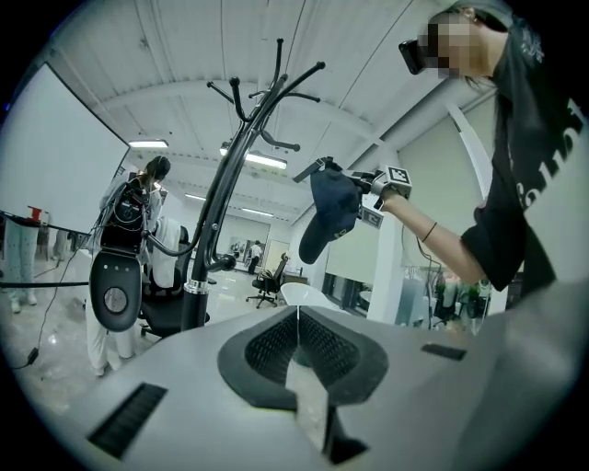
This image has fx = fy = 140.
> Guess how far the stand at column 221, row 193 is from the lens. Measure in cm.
25.8 centimetres.
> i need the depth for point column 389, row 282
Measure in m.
1.154 metres.
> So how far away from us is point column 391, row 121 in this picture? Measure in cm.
118.6 centimetres.
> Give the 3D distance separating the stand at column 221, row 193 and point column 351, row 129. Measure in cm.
198.9 centimetres.
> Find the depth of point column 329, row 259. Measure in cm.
289.4 centimetres.
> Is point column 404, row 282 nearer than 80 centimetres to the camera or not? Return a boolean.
False
